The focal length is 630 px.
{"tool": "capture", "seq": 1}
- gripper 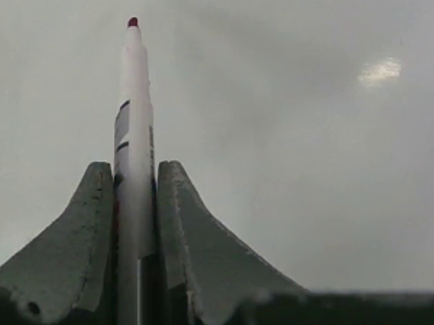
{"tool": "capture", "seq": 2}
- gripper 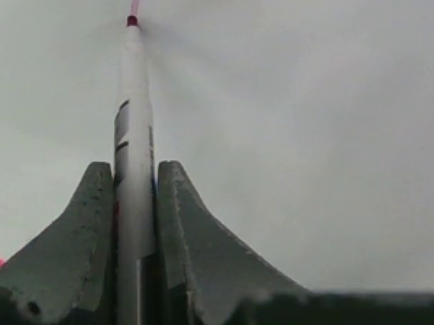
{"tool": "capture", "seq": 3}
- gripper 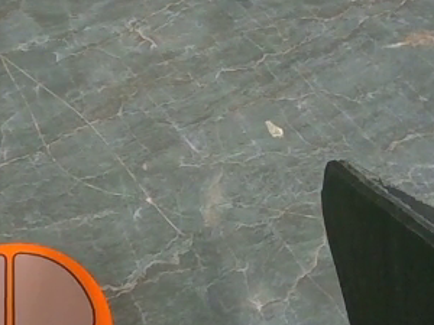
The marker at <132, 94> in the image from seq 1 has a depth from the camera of 158 millimeters.
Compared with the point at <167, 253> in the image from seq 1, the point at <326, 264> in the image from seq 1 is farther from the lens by 159 millimeters.
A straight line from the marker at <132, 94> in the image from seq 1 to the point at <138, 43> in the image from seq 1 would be 28 millimeters long.
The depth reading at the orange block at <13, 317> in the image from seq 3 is 190 millimeters.
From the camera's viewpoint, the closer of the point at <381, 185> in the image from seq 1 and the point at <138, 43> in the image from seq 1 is the point at <138, 43> in the image from seq 1.
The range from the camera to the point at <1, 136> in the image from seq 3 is 264 millimeters.
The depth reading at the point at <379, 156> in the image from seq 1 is 218 millimeters.
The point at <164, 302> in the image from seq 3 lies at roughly 237 millimeters from the camera.
